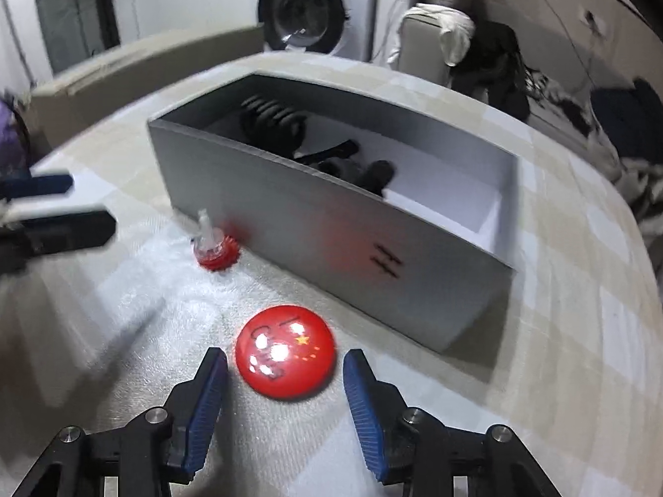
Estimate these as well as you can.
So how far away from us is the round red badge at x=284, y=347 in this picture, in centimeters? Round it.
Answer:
12
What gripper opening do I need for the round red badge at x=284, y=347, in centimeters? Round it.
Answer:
4
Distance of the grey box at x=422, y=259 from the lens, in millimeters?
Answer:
97
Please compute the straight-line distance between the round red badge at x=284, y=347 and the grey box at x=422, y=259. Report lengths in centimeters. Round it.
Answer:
6
